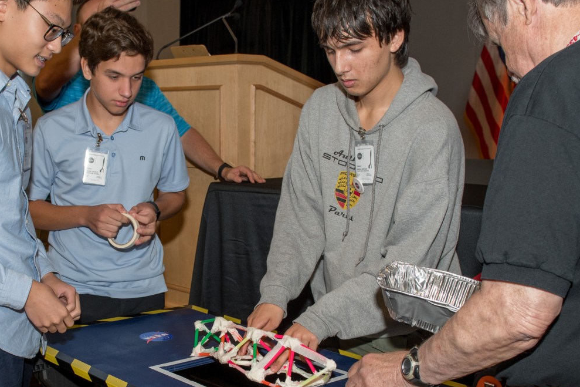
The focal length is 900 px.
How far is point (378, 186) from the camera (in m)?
2.131
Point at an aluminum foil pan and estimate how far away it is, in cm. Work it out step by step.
Pixel: (423, 294)
Edge pixels: (379, 286), (469, 298)
Size in pixels = sqrt((469 - 379)^2 + (298 - 286)^2) = 91 px
Real size ≈ 16.7 cm
Depth = focal length * real size / size in pixels = 900 * 16.7 / 91 = 165.2 cm
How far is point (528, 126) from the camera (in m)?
1.403
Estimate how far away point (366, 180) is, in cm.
214.3
